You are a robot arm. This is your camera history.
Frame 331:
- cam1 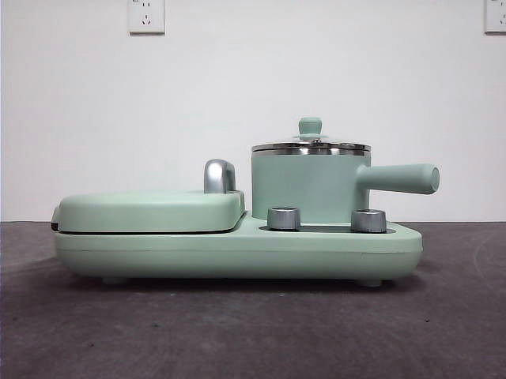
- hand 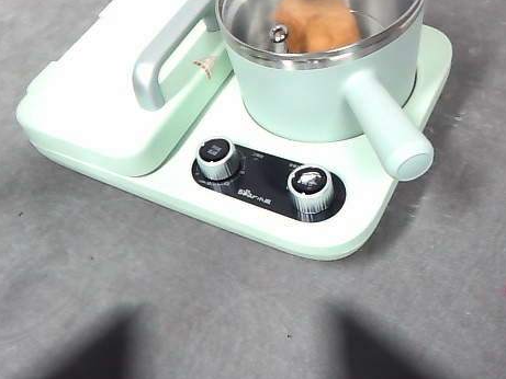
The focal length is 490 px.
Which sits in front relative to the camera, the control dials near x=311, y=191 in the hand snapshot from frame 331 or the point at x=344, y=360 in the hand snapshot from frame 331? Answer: point at x=344, y=360 in the hand snapshot from frame 331
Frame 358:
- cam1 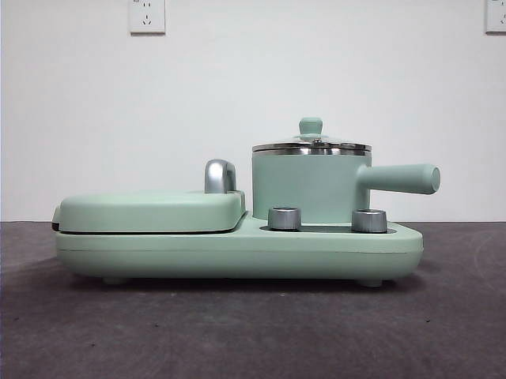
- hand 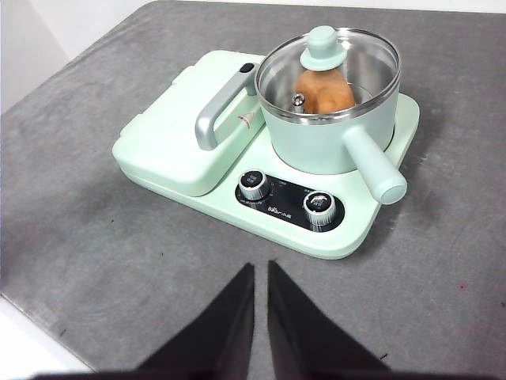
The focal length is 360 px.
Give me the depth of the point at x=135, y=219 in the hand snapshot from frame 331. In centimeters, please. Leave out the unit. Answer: 47.3
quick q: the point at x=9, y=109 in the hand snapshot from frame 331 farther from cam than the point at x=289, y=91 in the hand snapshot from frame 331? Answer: yep
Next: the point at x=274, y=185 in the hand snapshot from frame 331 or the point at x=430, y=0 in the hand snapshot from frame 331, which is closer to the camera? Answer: point at x=274, y=185 in the hand snapshot from frame 331
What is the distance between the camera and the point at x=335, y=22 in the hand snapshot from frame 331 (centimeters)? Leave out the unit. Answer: 37.4
